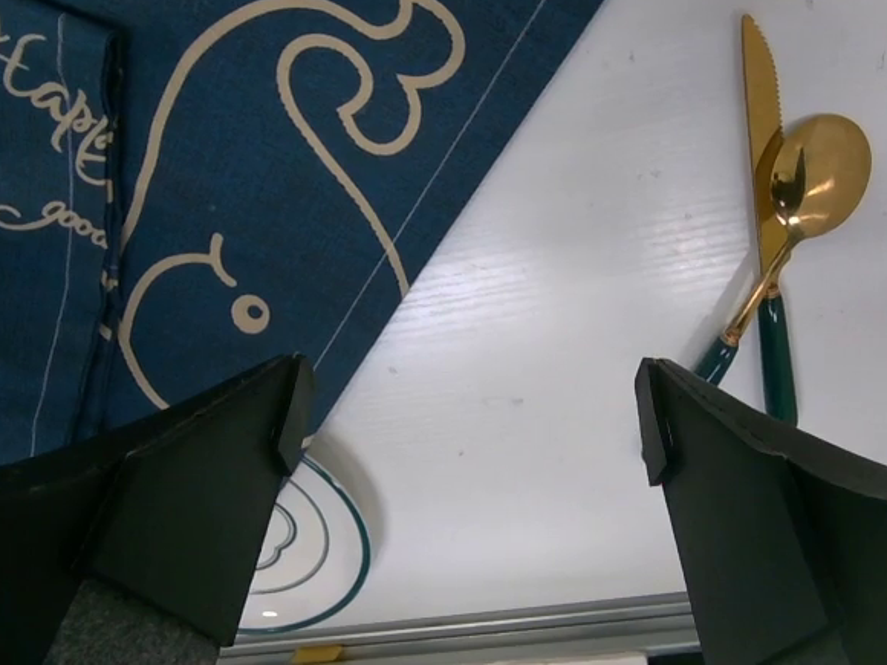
How big is the gap between the gripper tips and the plate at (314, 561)? [cm]
~27.9 cm.
